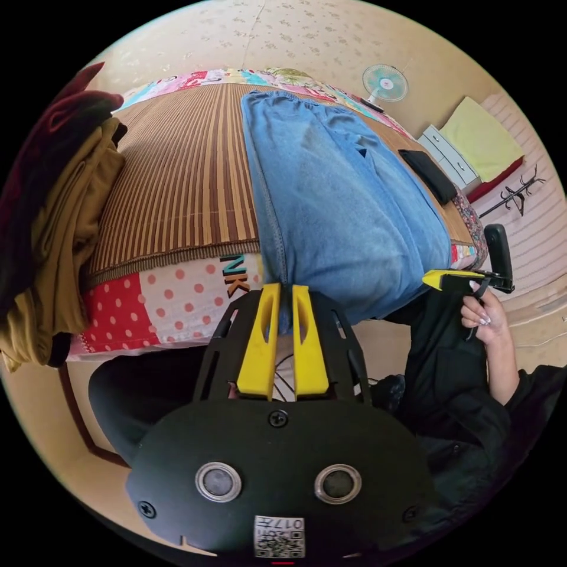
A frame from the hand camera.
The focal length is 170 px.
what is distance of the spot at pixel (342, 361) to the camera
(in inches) Approximately 2.8 inches.
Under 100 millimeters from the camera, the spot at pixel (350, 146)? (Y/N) N.
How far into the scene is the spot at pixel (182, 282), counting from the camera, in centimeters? Approximately 14.6 centimeters.
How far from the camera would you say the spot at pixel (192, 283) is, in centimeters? Approximately 15.0 centimeters.
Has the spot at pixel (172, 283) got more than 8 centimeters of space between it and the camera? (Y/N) Y.
